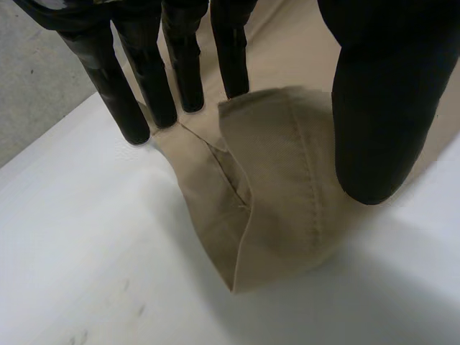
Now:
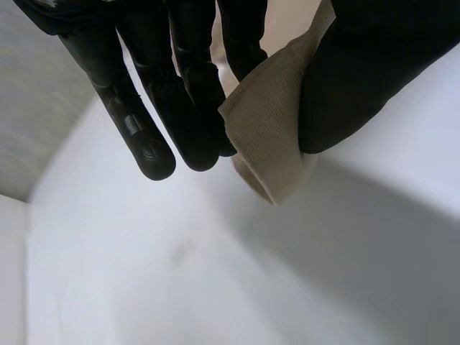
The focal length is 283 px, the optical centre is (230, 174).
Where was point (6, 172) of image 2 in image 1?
out of view
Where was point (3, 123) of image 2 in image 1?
out of view
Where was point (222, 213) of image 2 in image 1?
[146, 289]
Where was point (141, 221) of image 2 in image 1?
[34, 280]
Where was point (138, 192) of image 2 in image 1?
[48, 238]
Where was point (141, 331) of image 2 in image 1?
out of view
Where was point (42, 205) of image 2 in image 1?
out of view
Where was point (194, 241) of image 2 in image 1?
[92, 331]
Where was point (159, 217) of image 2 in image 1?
[60, 279]
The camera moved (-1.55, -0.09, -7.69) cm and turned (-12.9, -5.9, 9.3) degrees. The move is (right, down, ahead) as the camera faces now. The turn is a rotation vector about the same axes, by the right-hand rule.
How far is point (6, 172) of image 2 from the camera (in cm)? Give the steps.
In image 1: out of view, so can't triangulate
Depth ≈ 65.3 cm
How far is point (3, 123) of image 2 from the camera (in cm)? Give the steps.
In image 1: out of view, so can't triangulate
Depth ≈ 61.4 cm
